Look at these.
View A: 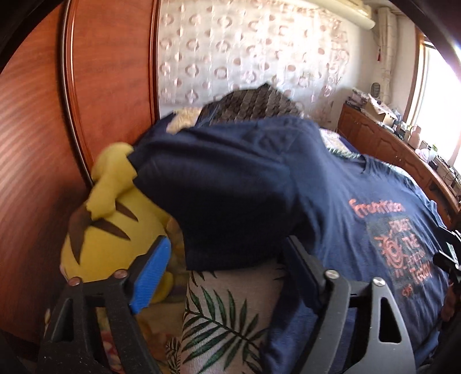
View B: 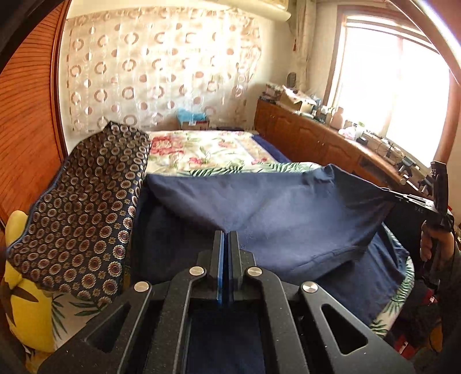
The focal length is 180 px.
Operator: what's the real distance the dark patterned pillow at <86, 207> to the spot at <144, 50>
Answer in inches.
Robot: ~74.0 in
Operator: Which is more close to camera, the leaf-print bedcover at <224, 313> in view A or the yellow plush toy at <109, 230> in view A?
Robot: I'd say the leaf-print bedcover.
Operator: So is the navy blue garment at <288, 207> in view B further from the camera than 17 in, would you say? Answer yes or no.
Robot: No.
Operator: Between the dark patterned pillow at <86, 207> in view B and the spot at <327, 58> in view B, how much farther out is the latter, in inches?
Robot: Estimated 44.0 in.
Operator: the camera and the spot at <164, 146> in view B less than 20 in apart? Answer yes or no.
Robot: No.
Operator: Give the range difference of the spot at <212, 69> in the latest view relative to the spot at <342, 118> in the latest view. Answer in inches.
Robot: Approximately 12.1 in.
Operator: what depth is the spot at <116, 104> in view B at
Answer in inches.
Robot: Around 56.8 in.
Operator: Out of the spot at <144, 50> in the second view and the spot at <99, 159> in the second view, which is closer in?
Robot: The spot at <99, 159> in the second view is the nearer one.
